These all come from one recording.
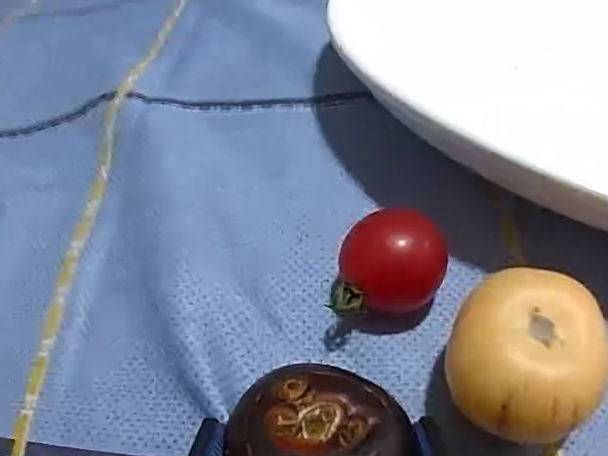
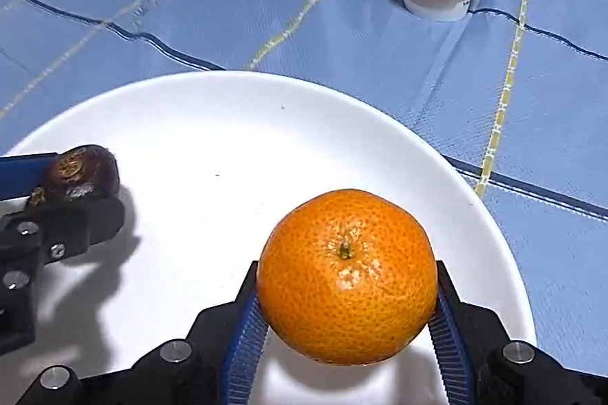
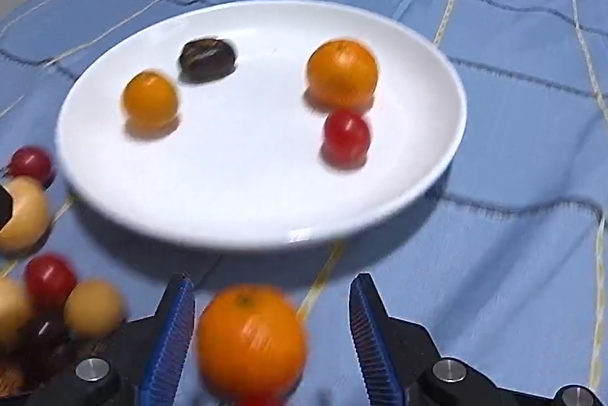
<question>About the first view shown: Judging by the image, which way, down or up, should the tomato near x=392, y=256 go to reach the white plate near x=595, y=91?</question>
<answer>up</answer>
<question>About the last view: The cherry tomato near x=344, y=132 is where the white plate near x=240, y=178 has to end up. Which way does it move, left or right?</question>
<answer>right</answer>
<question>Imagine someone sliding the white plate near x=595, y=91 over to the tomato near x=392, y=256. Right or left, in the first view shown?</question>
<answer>left</answer>
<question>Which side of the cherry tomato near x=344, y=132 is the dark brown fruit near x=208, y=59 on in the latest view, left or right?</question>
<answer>left</answer>
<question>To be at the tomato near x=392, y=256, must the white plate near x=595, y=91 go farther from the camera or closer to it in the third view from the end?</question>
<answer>closer</answer>
